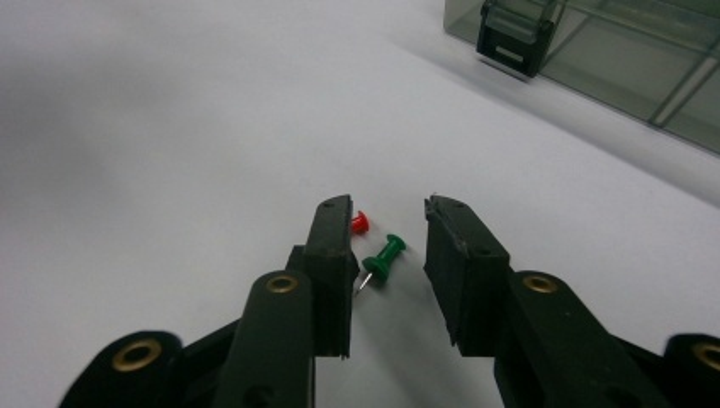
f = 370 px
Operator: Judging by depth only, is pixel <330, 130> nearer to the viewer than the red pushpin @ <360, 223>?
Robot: no
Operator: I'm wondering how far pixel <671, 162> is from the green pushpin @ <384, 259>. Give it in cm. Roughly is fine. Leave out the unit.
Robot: 11
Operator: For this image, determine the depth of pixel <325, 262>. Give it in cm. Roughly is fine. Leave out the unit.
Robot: 7
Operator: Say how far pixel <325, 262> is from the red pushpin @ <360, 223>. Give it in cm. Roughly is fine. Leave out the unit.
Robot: 5
